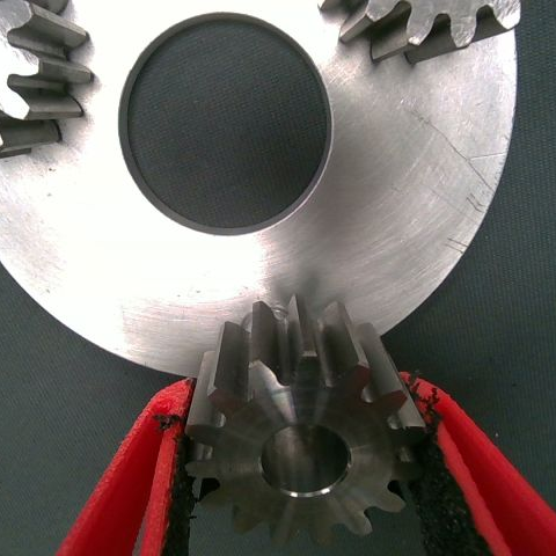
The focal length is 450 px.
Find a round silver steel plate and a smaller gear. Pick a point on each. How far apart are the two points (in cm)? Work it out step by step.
Round silver steel plate: pixel (145, 284), depth ≈ 11.9 cm
Smaller gear: pixel (423, 29), depth ≈ 7.4 cm
Gap in the image plane ≈ 7.3 cm
Depth gap = 11.9 − 7.4 = 4.5 cm
Straight-line distance = √(gap in the image plane² + depth gap²) = √(7.3² + 4.5²) = 8.6 cm
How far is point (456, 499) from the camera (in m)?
0.07
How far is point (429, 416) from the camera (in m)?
0.08
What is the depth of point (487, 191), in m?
0.11
